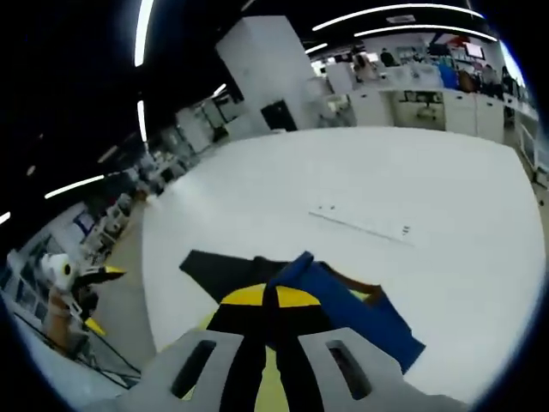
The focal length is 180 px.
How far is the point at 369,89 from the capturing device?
60.23 inches

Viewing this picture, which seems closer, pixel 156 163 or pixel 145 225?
pixel 145 225

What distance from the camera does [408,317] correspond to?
18.0 cm

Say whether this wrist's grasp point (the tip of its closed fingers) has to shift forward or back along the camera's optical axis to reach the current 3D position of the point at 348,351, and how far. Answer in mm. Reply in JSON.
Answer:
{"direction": "back", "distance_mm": 85}

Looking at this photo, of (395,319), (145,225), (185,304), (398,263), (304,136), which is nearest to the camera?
(395,319)

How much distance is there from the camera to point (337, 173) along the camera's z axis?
56.0 cm

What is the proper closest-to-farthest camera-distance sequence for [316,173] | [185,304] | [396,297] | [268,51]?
[396,297], [185,304], [316,173], [268,51]

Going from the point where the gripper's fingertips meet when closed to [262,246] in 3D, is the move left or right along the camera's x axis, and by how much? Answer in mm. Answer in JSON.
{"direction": "left", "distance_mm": 32}

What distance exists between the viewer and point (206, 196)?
0.934 m

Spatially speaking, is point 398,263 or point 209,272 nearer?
point 398,263

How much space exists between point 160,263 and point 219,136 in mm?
5854

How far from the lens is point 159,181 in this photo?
4.984 metres

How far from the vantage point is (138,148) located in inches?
171.14

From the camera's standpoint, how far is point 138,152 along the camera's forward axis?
4.379 meters

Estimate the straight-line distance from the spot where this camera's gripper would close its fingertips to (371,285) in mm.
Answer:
215

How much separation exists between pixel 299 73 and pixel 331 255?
3097mm

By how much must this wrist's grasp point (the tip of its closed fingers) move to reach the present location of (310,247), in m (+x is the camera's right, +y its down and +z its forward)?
(0.077, 0.035, 0.262)

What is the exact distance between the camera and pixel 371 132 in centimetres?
69.0

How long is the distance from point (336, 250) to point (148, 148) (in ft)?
19.987

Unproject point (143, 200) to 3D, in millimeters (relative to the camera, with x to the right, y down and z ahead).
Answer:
(-4058, -198, 4797)

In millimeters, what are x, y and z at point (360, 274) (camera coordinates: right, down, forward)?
(163, 123, 286)

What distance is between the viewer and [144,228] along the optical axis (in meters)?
1.072

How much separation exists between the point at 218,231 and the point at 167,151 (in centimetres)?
565.4

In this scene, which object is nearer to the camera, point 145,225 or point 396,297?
point 396,297

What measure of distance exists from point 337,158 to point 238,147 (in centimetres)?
110.8

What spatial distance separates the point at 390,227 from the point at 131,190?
6285 mm

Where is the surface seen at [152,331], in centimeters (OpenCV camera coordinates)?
(-34.2, 36.1, 34.7)
